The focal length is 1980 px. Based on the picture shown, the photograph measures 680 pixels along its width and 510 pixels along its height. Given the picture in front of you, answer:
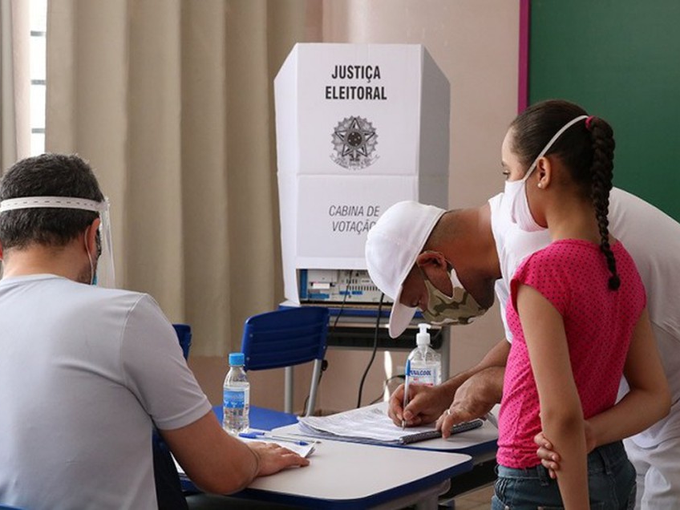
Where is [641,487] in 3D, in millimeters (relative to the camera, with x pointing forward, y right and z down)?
(4216, 642, 495)

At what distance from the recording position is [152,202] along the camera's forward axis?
8.70 meters

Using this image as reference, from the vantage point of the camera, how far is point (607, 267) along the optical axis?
3.28 m

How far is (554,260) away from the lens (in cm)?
319

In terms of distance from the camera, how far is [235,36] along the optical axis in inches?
373

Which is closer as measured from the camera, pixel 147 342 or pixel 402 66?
pixel 147 342

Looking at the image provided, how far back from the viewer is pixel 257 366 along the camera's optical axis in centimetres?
706

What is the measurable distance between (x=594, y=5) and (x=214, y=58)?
6.03 feet

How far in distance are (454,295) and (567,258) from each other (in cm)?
173

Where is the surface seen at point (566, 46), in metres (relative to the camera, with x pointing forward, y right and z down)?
(8.47, 0.97, -0.89)

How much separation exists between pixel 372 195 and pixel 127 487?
4.24 metres

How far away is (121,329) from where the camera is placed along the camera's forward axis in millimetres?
3252

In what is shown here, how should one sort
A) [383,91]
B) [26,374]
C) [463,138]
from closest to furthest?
[26,374]
[383,91]
[463,138]

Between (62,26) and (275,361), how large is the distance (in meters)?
1.71

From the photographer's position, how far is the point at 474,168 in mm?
9467

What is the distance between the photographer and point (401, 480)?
3781 millimetres

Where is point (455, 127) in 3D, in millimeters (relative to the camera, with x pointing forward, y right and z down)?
(9505, 553, -615)

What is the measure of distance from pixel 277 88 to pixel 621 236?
168 inches

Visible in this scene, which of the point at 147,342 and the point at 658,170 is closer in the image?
the point at 147,342

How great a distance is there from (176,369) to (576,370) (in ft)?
2.20

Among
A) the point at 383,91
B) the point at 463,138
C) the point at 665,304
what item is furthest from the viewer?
the point at 463,138

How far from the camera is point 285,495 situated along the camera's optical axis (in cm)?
363

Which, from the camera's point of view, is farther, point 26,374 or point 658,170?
point 658,170
